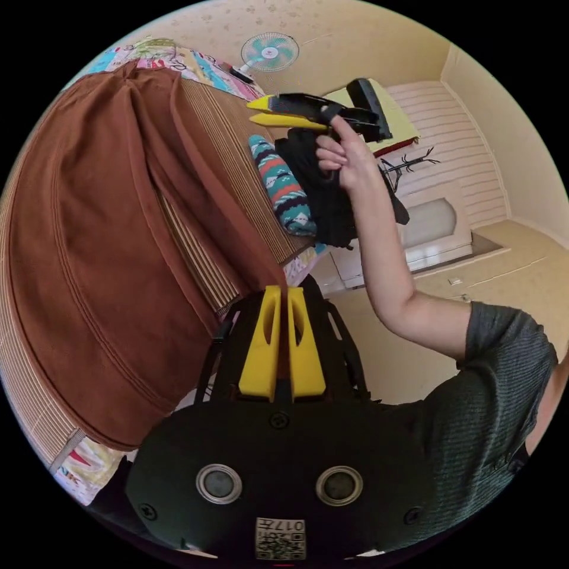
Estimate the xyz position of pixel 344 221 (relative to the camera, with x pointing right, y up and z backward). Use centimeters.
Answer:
(14.6, 17.7, -39.7)

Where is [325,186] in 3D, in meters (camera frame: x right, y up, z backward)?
(0.095, 0.257, -0.362)

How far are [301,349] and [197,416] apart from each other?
5.4cm

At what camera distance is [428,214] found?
4.874 feet

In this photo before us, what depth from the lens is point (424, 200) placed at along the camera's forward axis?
1418 millimetres

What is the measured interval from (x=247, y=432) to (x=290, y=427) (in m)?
0.014

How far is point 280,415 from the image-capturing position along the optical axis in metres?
0.047

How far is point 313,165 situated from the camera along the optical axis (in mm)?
352

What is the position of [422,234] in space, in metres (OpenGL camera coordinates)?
(1.730, 0.710, -1.646)

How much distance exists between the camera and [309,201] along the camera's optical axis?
0.388 m

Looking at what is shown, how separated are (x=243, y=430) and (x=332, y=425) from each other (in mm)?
29

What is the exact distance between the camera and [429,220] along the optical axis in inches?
59.79

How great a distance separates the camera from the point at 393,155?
126.8cm

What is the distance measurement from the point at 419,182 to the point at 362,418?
2.372 m

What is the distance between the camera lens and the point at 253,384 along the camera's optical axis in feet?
0.204

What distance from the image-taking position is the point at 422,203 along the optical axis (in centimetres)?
144.9
